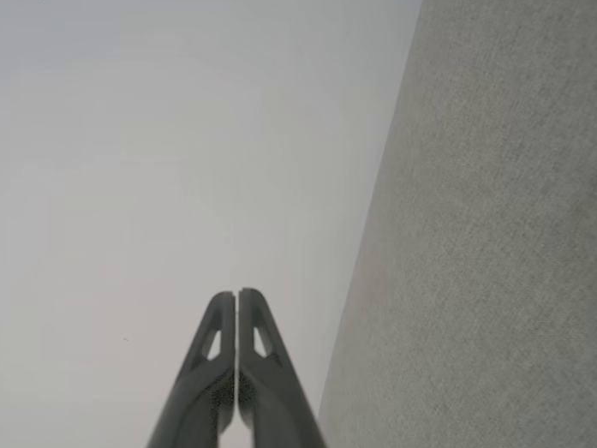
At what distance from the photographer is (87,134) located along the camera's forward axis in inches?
20.07

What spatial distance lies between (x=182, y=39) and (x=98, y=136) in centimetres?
16.2

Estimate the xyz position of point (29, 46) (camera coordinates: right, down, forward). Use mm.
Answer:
(-316, -212, 451)

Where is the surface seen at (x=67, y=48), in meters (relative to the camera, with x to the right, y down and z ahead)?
(-0.275, -0.212, 0.464)

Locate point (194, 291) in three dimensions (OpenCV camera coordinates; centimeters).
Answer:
(-16.1, 10.5, 63.5)

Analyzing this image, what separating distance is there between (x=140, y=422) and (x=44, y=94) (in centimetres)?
58.4

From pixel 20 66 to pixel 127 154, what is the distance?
16.3 centimetres

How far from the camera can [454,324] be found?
0.26 m

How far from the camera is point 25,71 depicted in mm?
461

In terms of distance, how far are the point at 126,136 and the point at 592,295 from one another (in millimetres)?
503

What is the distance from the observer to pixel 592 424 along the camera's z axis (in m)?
0.17

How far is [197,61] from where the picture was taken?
0.50m

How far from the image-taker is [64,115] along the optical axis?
0.49 meters

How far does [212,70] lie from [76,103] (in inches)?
6.96

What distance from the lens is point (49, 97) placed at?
47.9 centimetres

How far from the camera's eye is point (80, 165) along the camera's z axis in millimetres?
522

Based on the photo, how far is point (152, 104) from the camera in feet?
1.68
